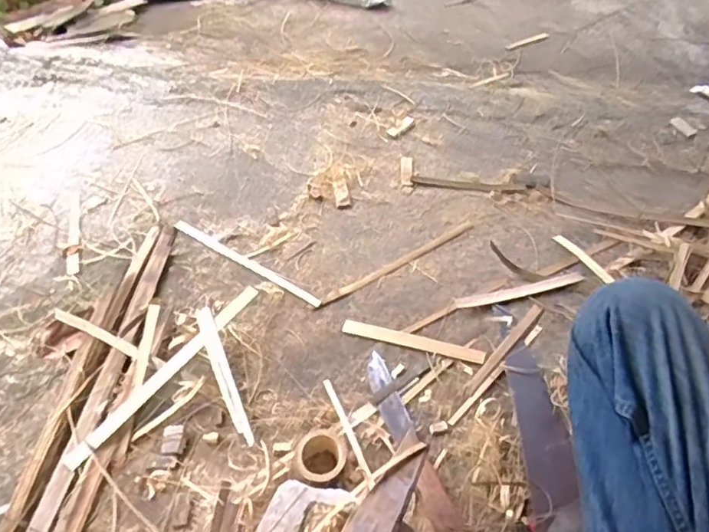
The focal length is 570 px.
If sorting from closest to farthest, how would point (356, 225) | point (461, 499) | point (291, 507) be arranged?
1. point (291, 507)
2. point (461, 499)
3. point (356, 225)

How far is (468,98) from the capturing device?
4.298 feet

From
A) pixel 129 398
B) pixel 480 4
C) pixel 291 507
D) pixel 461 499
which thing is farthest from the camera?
pixel 480 4

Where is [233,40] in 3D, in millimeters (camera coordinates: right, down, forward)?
(-333, -625, 1613)

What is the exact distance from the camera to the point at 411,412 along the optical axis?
0.82m

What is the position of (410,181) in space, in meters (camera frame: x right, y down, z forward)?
(0.113, -0.170, 1.144)

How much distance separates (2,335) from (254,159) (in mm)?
549

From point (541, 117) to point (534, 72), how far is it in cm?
26.6

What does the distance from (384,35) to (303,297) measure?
0.98 metres

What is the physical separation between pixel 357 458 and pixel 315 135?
731 mm

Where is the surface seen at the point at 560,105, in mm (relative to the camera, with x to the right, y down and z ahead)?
(480, -374, 1299)

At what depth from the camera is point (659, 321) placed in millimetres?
482

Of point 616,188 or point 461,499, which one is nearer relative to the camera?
point 461,499

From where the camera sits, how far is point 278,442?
31.41 inches

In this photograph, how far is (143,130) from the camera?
1284 millimetres

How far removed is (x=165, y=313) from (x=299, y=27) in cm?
106.9

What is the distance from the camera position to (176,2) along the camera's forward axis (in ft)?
5.82

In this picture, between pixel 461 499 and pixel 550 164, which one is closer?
pixel 461 499

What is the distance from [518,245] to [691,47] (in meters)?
0.98

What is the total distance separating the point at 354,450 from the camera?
77.7 centimetres

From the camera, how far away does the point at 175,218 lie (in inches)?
43.44

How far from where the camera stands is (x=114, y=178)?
3.879ft
